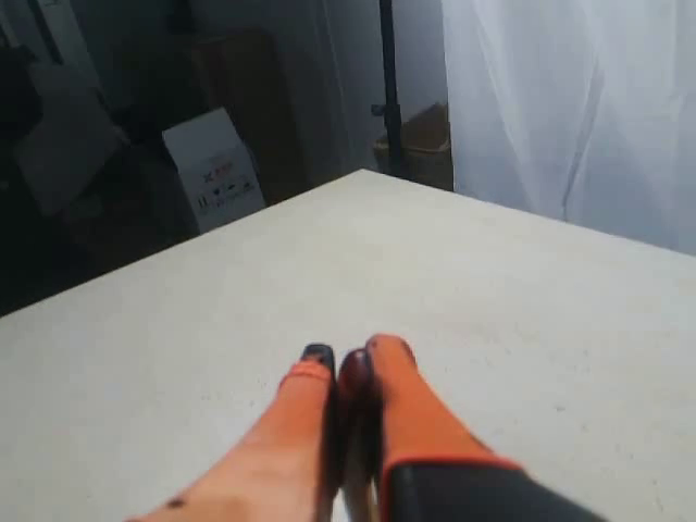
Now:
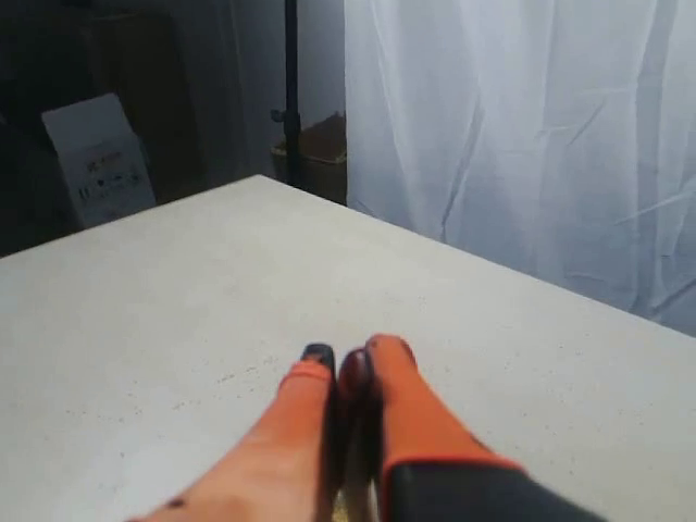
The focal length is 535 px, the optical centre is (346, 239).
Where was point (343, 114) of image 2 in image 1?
[445, 104]
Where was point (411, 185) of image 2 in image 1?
[524, 166]
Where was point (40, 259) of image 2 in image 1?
[172, 262]
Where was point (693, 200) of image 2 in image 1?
out of view
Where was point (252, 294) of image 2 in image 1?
[367, 285]
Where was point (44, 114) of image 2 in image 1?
[164, 133]
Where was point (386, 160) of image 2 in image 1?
[495, 142]
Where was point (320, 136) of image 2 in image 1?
[422, 127]
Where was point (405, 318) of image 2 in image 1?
[530, 303]
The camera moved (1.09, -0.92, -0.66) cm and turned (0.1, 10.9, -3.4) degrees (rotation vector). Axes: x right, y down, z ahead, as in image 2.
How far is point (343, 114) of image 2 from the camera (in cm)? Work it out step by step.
Match in image 1: (445, 104)
Lens distortion: small
Without the rotation = (445, 104) rotated by (-0.1, -10.9, 3.4) degrees = (350, 110)
Disparity in x = 350 - 343 = 7 px, too small to triangulate
Estimated depth: about 110.2 cm
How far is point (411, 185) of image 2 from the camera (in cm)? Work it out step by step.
Match in image 1: (524, 166)
Lens distortion: small
Without the rotation = (524, 166) rotated by (-0.1, -10.9, 3.4) degrees = (420, 177)
Disparity in x = 420 - 411 = 9 px, too small to triangulate
Estimated depth: about 77.7 cm
